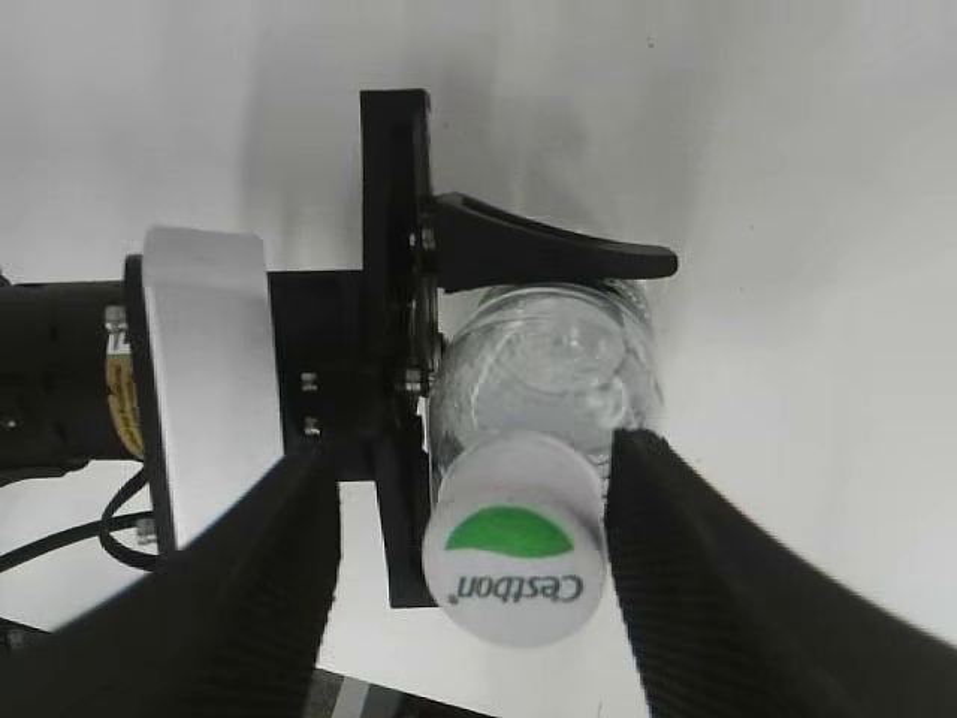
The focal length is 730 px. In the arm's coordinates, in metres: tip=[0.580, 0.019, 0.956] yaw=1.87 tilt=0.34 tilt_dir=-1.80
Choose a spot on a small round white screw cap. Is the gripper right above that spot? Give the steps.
Small round white screw cap: pixel (516, 561)
Going straight down, the gripper lands at: (488, 464)
Gap right in the image ≈ 0.008 m
Gap up in the image ≈ -0.013 m
Image right, in the arm's axes = (cos(yaw), sin(yaw)) = (cos(1.87), sin(1.87)) = (-0.295, 0.956)
Image up, in the arm's axes = (-sin(yaw), cos(yaw)) = (-0.956, -0.295)
Move = gap right * image right + gap up * image up = 0.008 * (-0.295, 0.956) + (-0.013) * (-0.956, -0.295) = (0.010, 0.011) m
New position = tip + move = (0.580, 0.019) + (0.010, 0.011) = (0.590, 0.030) m
Distance to move = sqrt(0.010^2 + 0.011^2) = 0.015 m
Lined up (within 0.02 m)? 0.015 < 0.02, so yes
